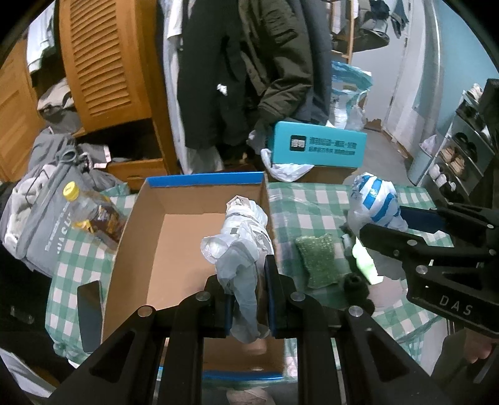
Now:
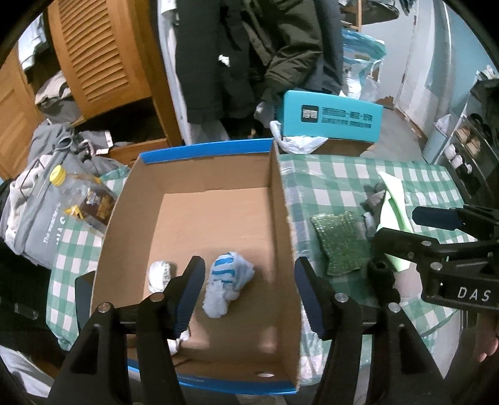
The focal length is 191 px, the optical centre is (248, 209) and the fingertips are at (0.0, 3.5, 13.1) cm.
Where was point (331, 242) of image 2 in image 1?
[311, 260]
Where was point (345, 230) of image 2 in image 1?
[324, 250]
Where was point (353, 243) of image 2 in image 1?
[331, 261]
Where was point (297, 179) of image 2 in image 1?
[283, 206]
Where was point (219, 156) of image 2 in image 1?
[217, 185]
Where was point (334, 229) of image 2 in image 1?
[315, 249]
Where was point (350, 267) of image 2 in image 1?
[328, 281]
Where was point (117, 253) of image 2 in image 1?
[126, 265]
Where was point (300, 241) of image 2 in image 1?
[284, 260]
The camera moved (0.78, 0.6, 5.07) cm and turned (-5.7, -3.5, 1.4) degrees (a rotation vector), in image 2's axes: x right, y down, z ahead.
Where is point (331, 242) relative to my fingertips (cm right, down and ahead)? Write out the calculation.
Same point in image 1: (311, 260)
Lens distortion: small
Corrected for the turn = (311, 260) rotated by (5.7, 3.5, -1.4) degrees = (324, 239)
Disparity in x = 324 - 331 = -7 px, too small to triangulate
Estimated depth ~ 27.2 cm
Right of the camera ~ 12.8 cm
Down from the camera ~ 5.0 cm
From the fingertips = (right, down, depth) - fingertips = (12.8, 5.0, 27.2) - (0.0, 3.5, 13.1) = (12.8, 1.5, 14.1) cm
Would the fingertips close on that exact spot? no
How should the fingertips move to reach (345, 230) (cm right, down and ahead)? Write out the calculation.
Same point in image 1: (324, 250)
Lens distortion: too large to triangulate
Estimated depth ~ 28.5 cm
Right of the camera ~ 16.0 cm
Down from the camera ~ 3.3 cm
From the fingertips = (right, down, depth) - fingertips = (16.0, 3.3, 28.5) - (0.0, 3.5, 13.1) = (16.0, -0.2, 15.4) cm
Would the fingertips close on that exact spot? no
